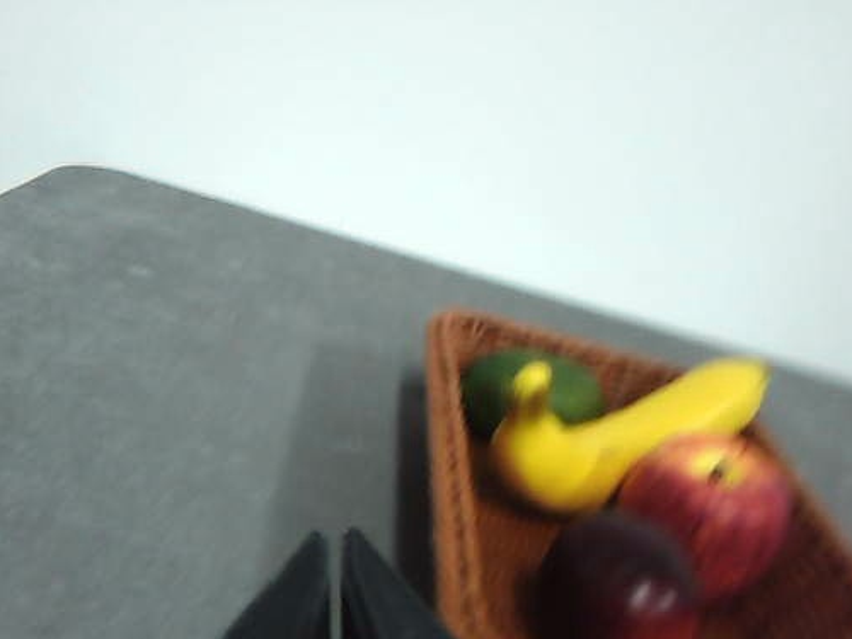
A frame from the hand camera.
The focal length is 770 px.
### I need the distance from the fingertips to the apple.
about 10.3 inches

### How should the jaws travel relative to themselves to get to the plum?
3.9 inches right, 4.1 inches down, 4.9 inches forward

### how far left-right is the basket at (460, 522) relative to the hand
1.7 inches right

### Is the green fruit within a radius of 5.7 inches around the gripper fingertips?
no

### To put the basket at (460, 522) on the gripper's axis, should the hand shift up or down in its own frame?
down

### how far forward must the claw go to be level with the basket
about 5.5 inches

